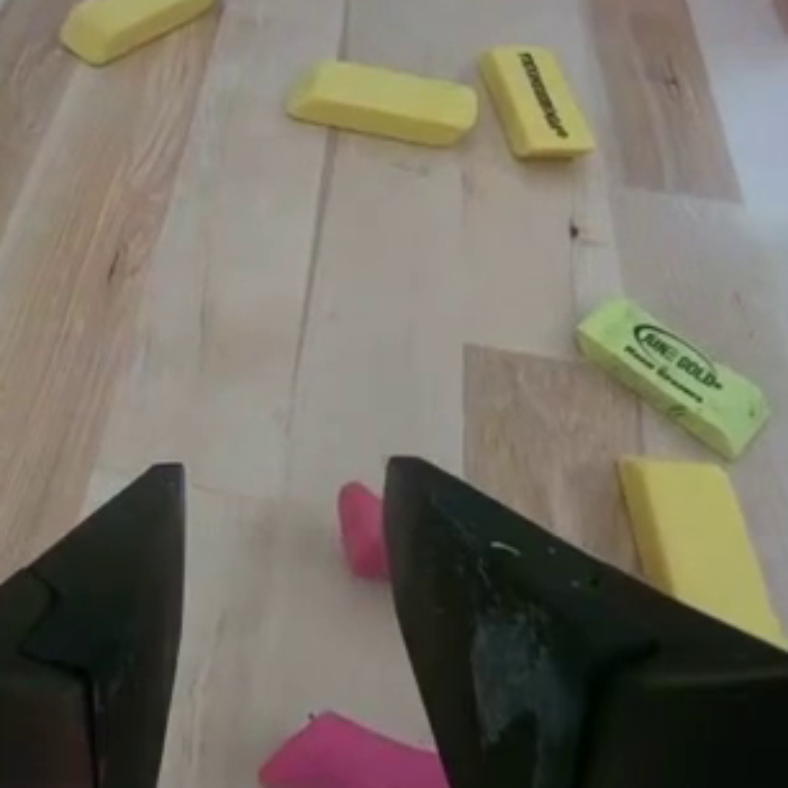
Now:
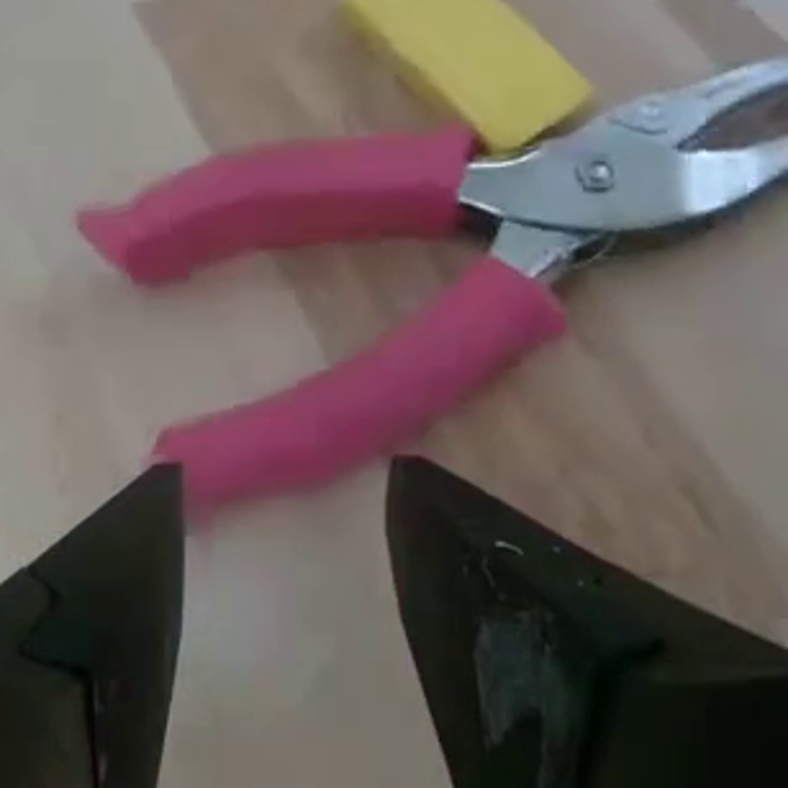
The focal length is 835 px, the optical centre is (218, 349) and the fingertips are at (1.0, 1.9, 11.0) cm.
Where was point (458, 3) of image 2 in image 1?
[722, 541]
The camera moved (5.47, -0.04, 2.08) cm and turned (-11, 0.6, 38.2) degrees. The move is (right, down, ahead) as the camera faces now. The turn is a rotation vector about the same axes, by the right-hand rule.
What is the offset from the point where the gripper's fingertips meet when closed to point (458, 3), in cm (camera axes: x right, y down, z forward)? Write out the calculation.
Same point in image 1: (722, 541)
Lens distortion: small
With the camera's turn undone = (722, 541) rotated by (11, -0.6, -38.2) degrees = (676, 39)
Disparity in x = 676 − 458 = 218 px
Pixels from centre = 676 − 218 = 458 px
Depth = (focal length × move right − pixels from centre × move ahead) ÷ disparity = (835 × 5.47 − 458 × 2.08) ÷ 218 = (4567.45 − 952.64) ÷ 218 = 3614.81 ÷ 218 = 16.6 cm
Right of the camera = (x − centre x) × depth ÷ focal length = (458 − 218) × 16.6 ÷ 835 = 4.8 cm
Down from the camera = (y − centre y) × depth ÷ focal length = (3 − 349) × 16.6 ÷ 835 = -6.9 cm
Offset = (right, down, depth) − fingertips = (4.8, -6.9, 16.6) − (1.0, 1.9, 11.0) = (3.8, -8.8, 5.6) cm
Between the fingers? no
